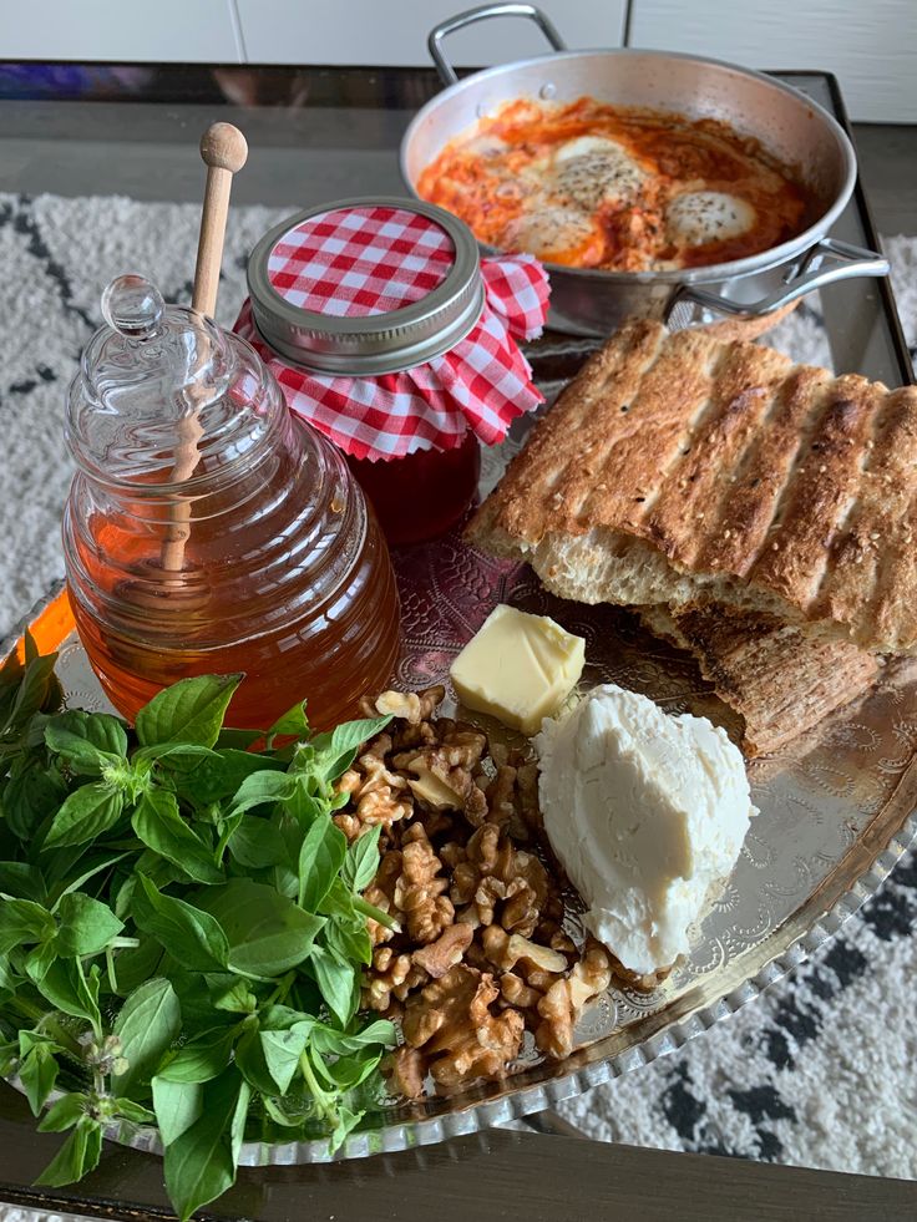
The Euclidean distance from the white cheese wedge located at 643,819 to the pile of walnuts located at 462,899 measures 2.1 inches.
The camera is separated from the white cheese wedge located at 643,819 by 18.4 inches.
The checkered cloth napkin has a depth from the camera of 20.9 inches.
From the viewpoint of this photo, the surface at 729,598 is 20.7 inches away.
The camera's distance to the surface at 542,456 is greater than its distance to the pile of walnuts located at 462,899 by 3.0 inches.
